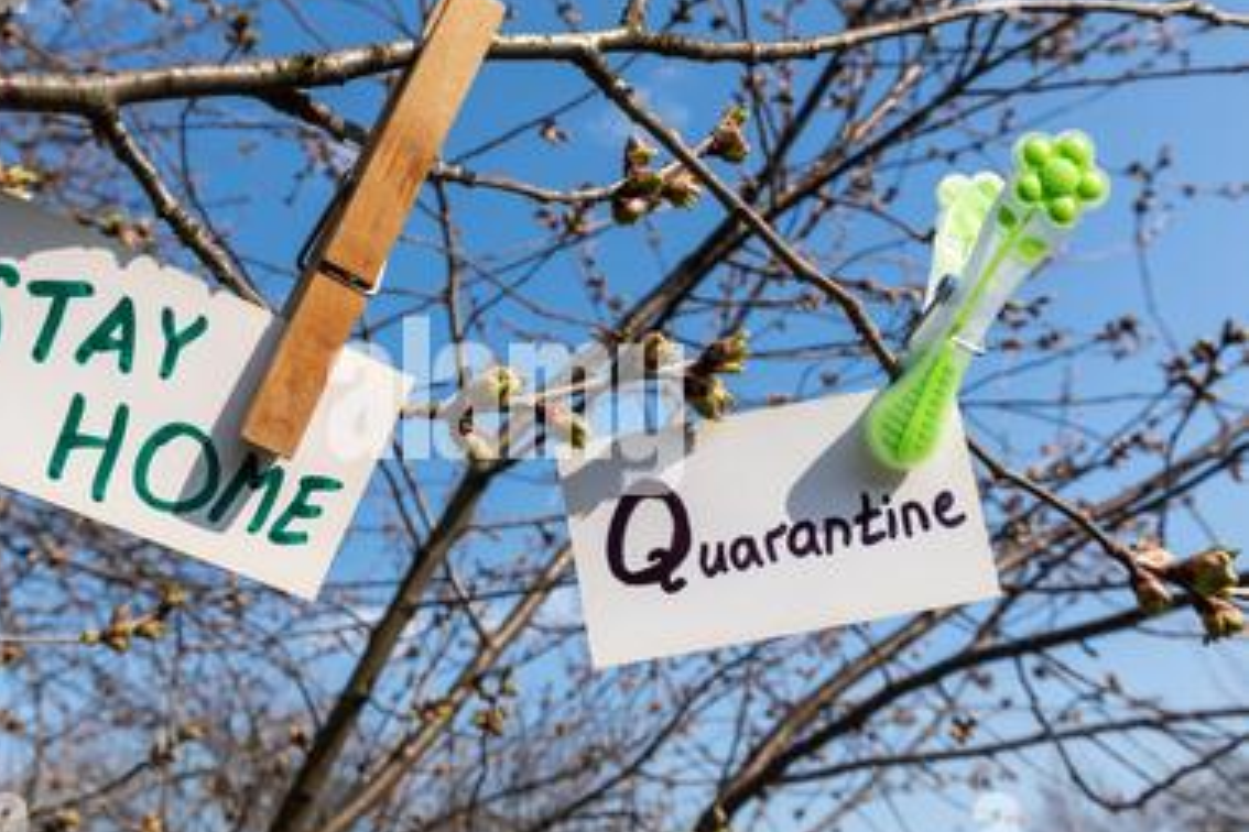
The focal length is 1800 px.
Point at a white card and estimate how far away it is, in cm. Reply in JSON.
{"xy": [123, 394], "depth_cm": 30.7}
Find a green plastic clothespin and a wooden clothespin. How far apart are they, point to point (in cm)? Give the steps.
Green plastic clothespin: pixel (979, 278), depth ≈ 32.1 cm
Wooden clothespin: pixel (368, 216), depth ≈ 30.8 cm
Difference in the image plane ≈ 10.8 cm
Depth difference = 32.1 − 30.8 = 1.3 cm
Distance = √(difference in the image plane² + depth difference²) = √(10.8² + 1.3²) = 10.9 cm
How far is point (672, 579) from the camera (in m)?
0.331
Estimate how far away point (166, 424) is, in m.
0.307
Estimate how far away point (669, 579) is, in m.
0.331
